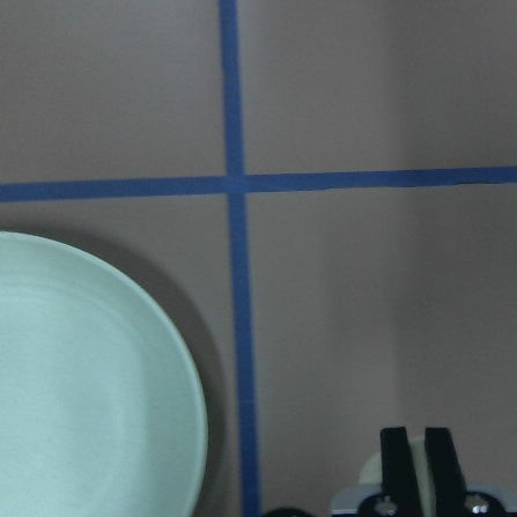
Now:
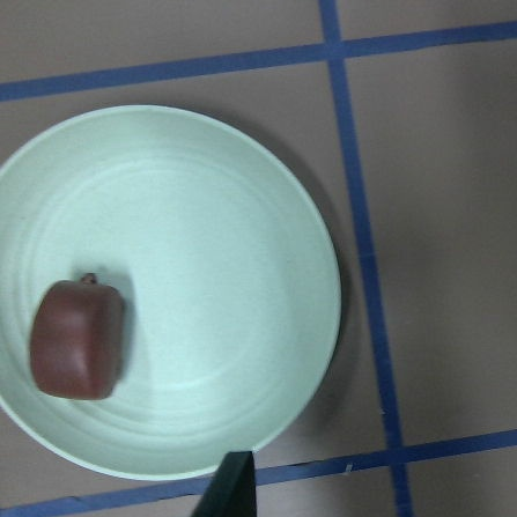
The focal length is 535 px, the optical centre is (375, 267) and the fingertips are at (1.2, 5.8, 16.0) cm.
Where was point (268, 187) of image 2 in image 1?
[141, 325]
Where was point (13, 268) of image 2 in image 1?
out of view
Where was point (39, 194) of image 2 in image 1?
out of view
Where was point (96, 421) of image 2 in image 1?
out of view
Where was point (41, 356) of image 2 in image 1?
out of view
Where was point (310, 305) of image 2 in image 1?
[172, 459]
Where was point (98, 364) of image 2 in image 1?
out of view
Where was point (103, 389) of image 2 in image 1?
out of view
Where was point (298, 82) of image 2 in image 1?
[193, 214]
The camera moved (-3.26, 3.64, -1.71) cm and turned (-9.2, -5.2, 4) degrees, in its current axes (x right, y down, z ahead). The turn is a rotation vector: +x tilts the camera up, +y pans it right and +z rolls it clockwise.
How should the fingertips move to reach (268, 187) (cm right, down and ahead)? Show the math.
Same point in image 1: (141, 325)
Lens distortion: small
With the camera's turn undone = (141, 325) rotated by (9.2, 5.2, -4) degrees = (200, 252)
Shift in x = 200 - 268 = -68 px
Pixels from centre = 200 - 375 = -175 px
Depth = (focal length * move right - pixels from centre * move ahead) / shift = (535 * (-3.26) - (-175) * (-1.71)) / (-68) = (-1744.1 - 299.25) / (-68) = -2043.35 / (-68) = 30.0 cm
Right of the camera = (x - centre x) * depth / focal length = (268 - 375) * 30.0 / 535 = -6.0 cm
Down from the camera = (y - centre y) * depth / focal length = (187 - 267) * 30.0 / 535 = -4.5 cm
Offset = (right, down, depth) - fingertips = (-6.0, -4.5, 30.0) - (1.2, 5.8, 16.0) = (-7.2, -10.3, 14.0) cm
Is that point where the fingertips would close? no
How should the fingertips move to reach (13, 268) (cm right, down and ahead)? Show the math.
Same point in image 1: out of view, so can't triangulate
Depth by eye: about 29.5 cm
Right of the camera = (x - centre x) * depth / focal length = (13 - 375) * 29.5 / 535 = -20.0 cm
Down from the camera = (y - centre y) * depth / focal length = (268 - 267) * 29.5 / 535 = 0.1 cm
Offset = (right, down, depth) - fingertips = (-20.0, 0.1, 29.5) - (1.2, 5.8, 16.0) = (-21.2, -5.7, 13.5) cm
Is that point where the fingertips would close? no
